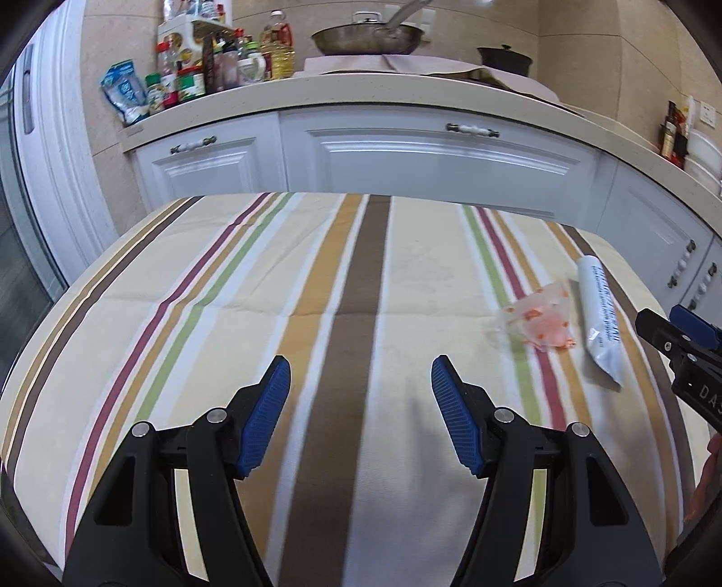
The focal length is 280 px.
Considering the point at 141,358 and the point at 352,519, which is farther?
the point at 141,358

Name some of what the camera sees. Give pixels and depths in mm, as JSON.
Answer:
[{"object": "wrapper", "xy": [544, 323], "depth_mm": 147}, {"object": "packet", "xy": [600, 323], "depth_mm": 159}]

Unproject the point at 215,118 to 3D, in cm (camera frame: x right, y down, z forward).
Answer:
(-30.0, -35.4, 43.0)

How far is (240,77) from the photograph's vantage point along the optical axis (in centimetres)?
47.5

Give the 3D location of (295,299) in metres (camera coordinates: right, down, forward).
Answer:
(-0.051, 0.006, 0.212)

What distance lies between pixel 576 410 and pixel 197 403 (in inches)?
9.58

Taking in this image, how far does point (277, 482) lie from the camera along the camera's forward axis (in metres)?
0.11

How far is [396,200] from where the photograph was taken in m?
0.35

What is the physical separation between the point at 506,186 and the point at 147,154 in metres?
0.86

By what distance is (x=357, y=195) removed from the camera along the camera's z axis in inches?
14.43

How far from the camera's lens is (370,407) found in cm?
14.6

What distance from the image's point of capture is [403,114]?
1.522 ft

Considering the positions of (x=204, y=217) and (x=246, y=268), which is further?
(x=204, y=217)

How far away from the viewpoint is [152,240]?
0.987 ft

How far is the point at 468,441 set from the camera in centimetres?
7.3

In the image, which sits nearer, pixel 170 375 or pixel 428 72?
pixel 170 375

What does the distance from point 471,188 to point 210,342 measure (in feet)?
1.94

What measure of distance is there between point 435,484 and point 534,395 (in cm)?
8.5
